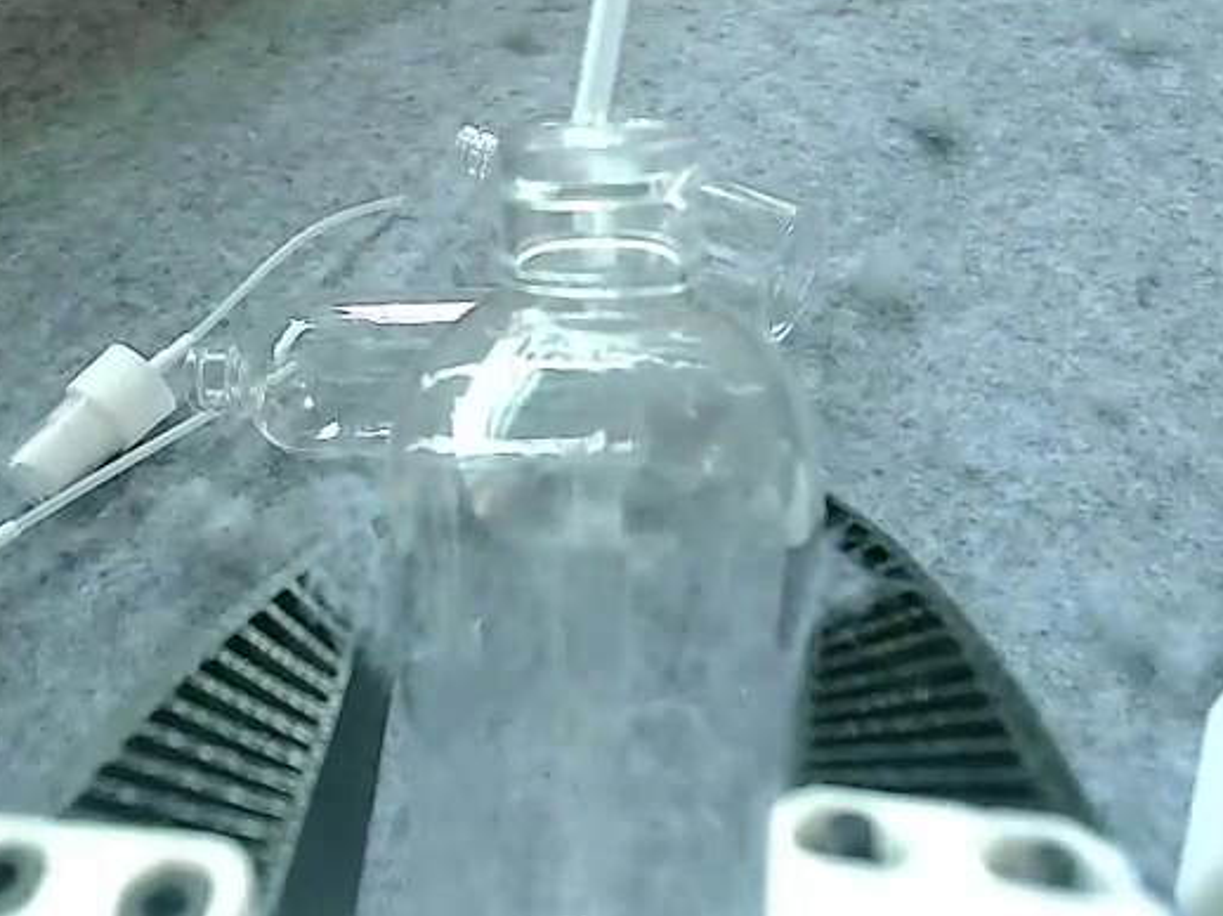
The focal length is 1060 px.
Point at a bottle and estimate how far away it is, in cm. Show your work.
Pixel: (603, 496)
Endpoints: (393, 527), (815, 527)
Size in pixels = 815 − 393 = 422 px
Physical size ≈ 4.0 cm
Depth = focal length × physical size / size in pixels = 1060 × 4.0 / 422 = 10.0 cm
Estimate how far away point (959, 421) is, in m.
0.262
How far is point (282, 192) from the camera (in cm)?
35.2
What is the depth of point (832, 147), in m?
0.348
